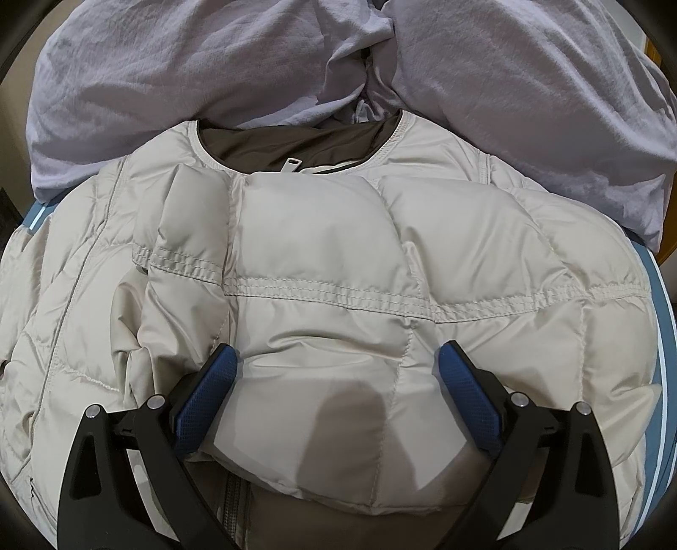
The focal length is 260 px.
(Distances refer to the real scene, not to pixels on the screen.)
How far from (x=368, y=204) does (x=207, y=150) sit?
0.162m

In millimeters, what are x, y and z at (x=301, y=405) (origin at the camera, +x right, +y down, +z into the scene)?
(-15, 53, 95)

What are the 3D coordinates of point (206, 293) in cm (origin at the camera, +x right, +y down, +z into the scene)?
(-5.9, 0.8, 10.7)

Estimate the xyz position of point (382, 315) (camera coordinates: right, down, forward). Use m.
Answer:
(0.020, 0.018, 0.115)

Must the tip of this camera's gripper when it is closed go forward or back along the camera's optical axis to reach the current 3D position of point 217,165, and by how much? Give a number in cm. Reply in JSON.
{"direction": "forward", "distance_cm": 5.8}

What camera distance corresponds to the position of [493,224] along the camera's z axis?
0.413ft

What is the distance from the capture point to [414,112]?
215 millimetres

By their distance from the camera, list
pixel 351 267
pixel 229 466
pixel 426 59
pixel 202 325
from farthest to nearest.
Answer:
pixel 426 59
pixel 351 267
pixel 202 325
pixel 229 466

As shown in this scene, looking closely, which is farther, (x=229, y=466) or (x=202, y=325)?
(x=202, y=325)

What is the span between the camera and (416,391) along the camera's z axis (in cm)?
10.3

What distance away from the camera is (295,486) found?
0.076 metres

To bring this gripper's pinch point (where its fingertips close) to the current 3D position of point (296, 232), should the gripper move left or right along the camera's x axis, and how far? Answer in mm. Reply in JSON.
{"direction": "left", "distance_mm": 21}

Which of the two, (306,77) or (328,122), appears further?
(328,122)

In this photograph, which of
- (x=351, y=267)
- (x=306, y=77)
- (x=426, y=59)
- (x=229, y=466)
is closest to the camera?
(x=229, y=466)

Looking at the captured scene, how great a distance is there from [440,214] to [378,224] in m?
0.037

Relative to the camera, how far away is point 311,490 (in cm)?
7.5

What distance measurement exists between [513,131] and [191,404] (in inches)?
11.69

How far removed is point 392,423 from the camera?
95mm

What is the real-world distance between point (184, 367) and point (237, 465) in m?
0.045

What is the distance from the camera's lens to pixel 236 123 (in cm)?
22.1

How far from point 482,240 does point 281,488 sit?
0.151 metres

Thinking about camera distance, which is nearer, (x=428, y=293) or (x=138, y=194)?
(x=428, y=293)

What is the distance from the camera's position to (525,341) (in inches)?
4.08

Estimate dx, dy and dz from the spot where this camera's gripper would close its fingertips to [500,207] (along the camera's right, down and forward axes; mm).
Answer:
(96, -77, 1)

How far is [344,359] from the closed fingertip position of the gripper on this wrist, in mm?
22

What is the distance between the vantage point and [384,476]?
0.265ft
